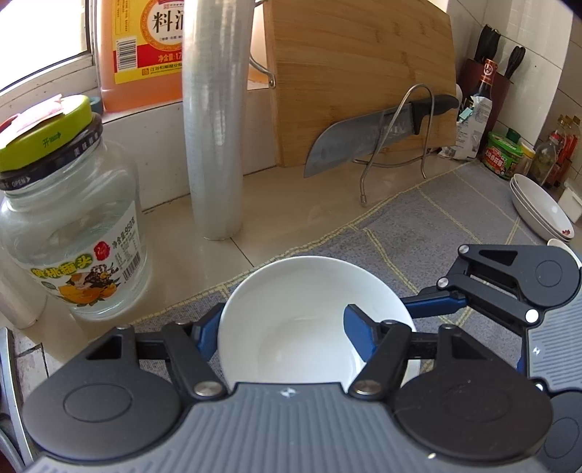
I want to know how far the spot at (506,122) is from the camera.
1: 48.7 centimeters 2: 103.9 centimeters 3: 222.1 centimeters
1: 48.7 centimeters
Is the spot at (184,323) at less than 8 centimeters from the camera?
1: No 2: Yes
1: No
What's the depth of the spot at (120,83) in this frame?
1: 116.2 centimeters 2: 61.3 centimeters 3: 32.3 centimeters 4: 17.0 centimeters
4: 17.0 centimeters
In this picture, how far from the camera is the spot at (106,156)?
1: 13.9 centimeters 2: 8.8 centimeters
1: 13.9 centimeters
